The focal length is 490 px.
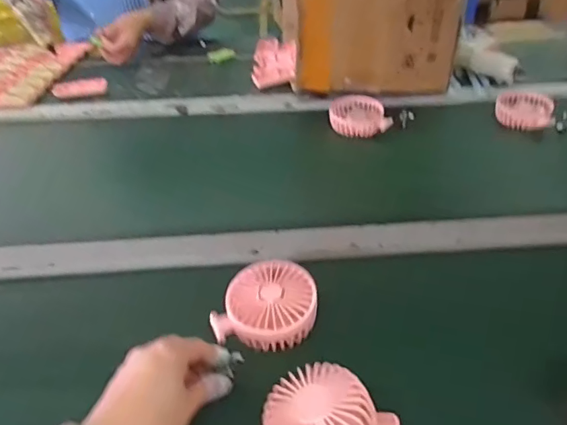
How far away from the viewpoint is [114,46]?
1.028 meters

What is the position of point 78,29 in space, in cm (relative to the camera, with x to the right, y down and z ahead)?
(-49.2, -44.0, 121.0)

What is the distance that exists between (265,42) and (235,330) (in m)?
0.803

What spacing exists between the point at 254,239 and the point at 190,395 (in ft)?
0.760

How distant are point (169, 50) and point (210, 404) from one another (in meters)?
0.942

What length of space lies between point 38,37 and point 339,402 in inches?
40.17

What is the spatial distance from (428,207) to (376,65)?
10.40 inches

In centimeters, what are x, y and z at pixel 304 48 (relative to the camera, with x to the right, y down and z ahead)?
(3.5, -27.2, 80.8)

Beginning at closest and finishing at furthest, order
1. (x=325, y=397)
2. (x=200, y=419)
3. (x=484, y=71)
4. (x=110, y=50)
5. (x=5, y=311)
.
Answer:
(x=325, y=397)
(x=200, y=419)
(x=5, y=311)
(x=484, y=71)
(x=110, y=50)

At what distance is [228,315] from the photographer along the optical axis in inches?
18.82

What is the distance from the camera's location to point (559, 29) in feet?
3.619

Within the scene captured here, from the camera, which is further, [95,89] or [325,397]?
[95,89]

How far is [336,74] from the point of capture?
2.764 ft

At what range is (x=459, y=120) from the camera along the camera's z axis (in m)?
0.832

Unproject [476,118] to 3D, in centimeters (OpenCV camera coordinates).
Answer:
(33.0, -16.0, 82.0)

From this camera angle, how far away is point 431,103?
0.853m

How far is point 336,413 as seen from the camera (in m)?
0.372

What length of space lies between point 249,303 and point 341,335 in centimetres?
12.8

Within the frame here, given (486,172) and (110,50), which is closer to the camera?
(486,172)

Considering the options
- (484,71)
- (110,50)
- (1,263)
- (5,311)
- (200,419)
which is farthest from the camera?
(110,50)

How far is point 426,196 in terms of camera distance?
33.85 inches

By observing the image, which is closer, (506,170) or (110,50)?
(506,170)

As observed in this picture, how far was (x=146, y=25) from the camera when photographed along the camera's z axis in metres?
1.039
